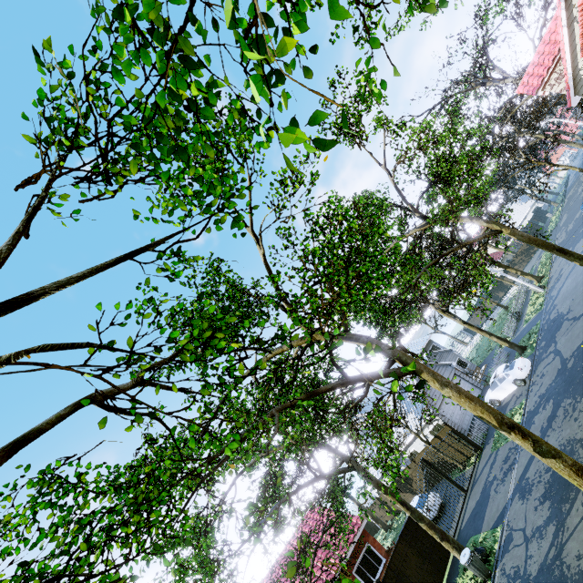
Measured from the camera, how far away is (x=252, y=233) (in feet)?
35.3

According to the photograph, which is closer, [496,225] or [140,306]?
[140,306]

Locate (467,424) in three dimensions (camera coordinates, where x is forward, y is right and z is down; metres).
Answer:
(23.11, 13.97, 10.51)

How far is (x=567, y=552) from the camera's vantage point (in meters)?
8.94

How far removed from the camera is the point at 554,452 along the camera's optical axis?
702 centimetres

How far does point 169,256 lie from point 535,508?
16973mm

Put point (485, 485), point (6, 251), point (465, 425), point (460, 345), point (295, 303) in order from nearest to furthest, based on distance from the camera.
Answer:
point (6, 251), point (295, 303), point (485, 485), point (465, 425), point (460, 345)

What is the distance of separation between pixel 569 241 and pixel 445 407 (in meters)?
23.3

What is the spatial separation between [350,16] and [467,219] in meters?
18.7

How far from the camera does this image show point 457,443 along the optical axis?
1986cm

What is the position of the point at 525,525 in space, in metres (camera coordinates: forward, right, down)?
(11.49, 9.21, 9.21)

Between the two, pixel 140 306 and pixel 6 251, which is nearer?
pixel 6 251

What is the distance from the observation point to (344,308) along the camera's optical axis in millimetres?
7402

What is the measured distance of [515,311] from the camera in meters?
34.7

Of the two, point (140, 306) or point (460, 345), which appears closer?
point (140, 306)

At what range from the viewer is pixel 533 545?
34.3 feet

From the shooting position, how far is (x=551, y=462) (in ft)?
22.9

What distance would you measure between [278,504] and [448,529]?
10.9m

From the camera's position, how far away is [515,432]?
24.3 ft

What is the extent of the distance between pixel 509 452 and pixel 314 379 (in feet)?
37.1

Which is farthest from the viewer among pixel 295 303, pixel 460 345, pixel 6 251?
pixel 460 345

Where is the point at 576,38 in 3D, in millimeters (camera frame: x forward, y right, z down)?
(15602, 15236, -13529)

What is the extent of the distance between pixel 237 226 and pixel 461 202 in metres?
14.3
